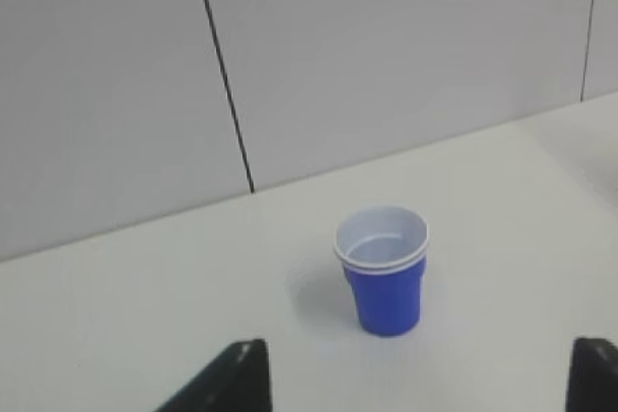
Report fingertip-to-blue paper cup at 391,287 range. -> 293 millimetres
